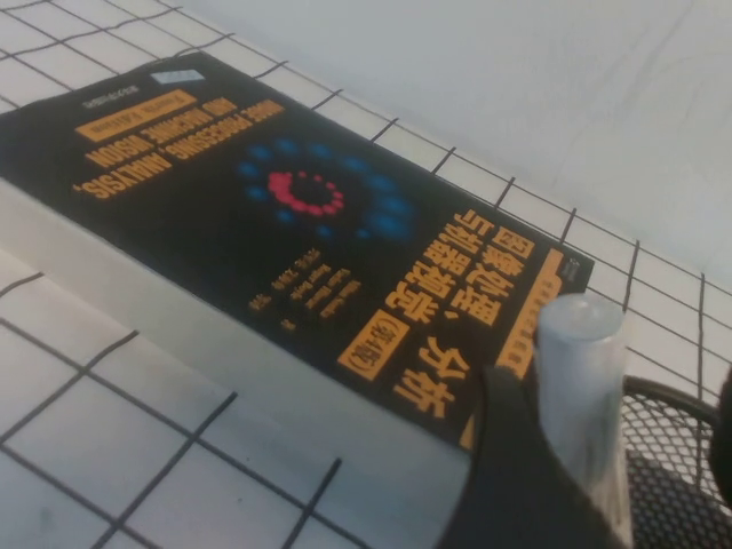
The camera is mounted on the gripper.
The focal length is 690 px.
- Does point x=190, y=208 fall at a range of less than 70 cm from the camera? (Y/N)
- Y
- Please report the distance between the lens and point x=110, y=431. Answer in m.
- 0.241 m
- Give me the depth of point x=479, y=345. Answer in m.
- 0.287 m
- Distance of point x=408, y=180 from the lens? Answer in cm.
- 38.1 cm
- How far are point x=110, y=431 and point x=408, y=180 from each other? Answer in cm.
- 21.1 cm
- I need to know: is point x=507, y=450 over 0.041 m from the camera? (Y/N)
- Y
